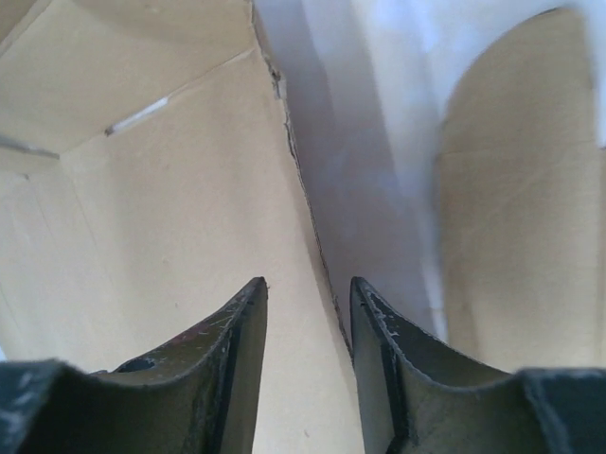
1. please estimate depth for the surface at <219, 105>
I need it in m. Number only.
0.196
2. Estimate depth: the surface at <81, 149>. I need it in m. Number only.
0.272
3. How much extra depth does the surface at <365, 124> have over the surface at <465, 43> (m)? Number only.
0.028
